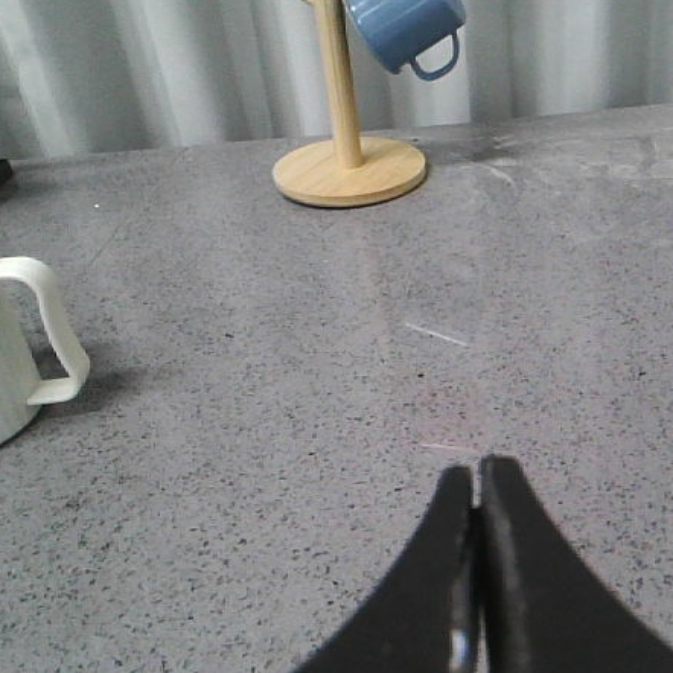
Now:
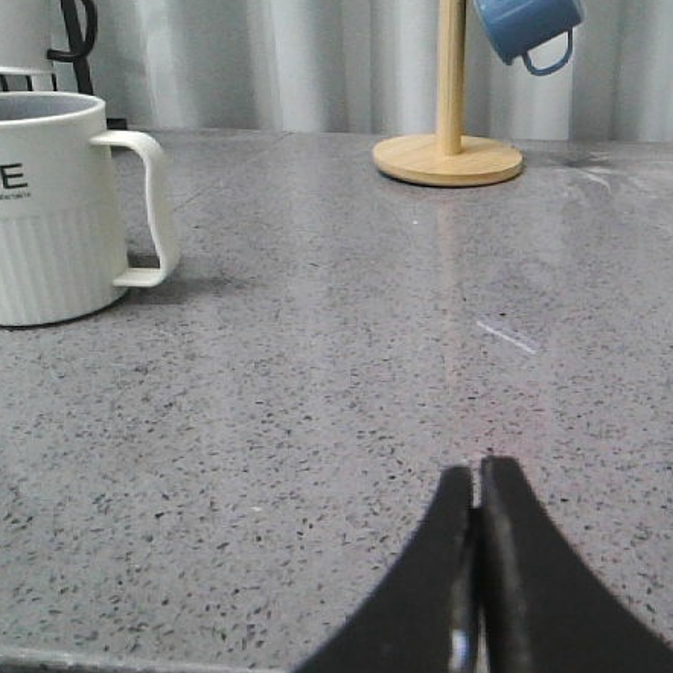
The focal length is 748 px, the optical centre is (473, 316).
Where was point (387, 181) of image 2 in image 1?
[292, 207]
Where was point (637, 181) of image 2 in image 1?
[541, 174]
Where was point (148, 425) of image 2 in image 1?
[88, 576]
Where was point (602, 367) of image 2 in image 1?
[517, 430]
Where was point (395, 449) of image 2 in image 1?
[330, 567]
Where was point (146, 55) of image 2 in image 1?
[17, 85]
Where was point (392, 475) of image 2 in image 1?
[329, 599]
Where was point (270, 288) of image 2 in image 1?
[187, 375]
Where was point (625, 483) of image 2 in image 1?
hidden
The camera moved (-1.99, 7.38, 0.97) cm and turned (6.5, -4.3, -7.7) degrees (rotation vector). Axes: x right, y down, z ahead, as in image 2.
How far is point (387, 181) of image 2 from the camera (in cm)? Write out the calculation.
In image 1: (292, 207)
Lens distortion: small
Without the rotation = (292, 207) rotated by (-6.5, 4.3, 7.7) degrees = (362, 274)
Parallax in y = 274 − 181 = 93 px
Pixels from centre = 274 − 316 = -42 px
Depth = (focal length × move down − pixels from centre × move ahead) ÷ parallax = (748 × 7.38 − (-42) × 0.97) ÷ 93 = (5520.24 − (-40.74)) ÷ 93 = 5560.98 ÷ 93 = 59.8 cm
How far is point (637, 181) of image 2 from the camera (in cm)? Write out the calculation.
In image 1: (541, 174)
Lens distortion: small
Without the rotation = (541, 174) rotated by (-6.5, 4.3, 7.7) degrees = (609, 273)
Parallax in y = 273 − 181 = 92 px
Pixels from centre = 273 − 316 = -43 px
Depth = (focal length × move down − pixels from centre × move ahead) ÷ parallax = (748 × 7.38 − (-43) × 0.97) ÷ 92 = (5520.24 − (-41.71)) ÷ 92 = 5561.95 ÷ 92 = 60.5 cm
